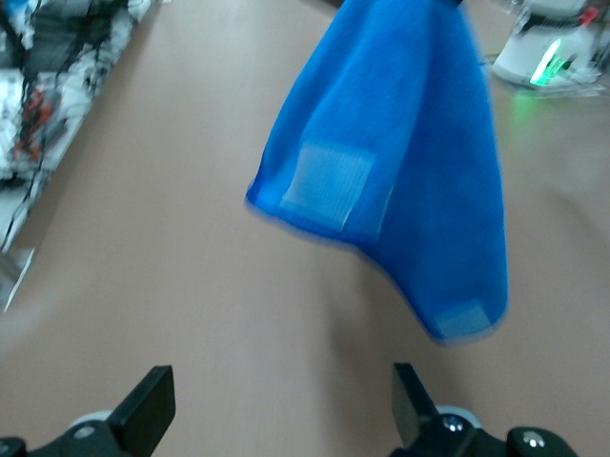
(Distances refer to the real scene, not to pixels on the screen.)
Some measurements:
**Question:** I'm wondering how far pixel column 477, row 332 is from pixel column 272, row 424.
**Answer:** My estimate is 23.7 cm.

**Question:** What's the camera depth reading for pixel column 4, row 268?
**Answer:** Looks like 48.7 cm.

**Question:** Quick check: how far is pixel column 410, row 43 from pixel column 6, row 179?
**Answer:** That's roughly 68.5 cm.

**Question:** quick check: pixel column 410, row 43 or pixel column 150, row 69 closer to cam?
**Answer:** The closer one is pixel column 410, row 43.

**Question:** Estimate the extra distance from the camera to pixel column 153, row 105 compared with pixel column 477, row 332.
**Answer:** It's 55.2 cm deeper.

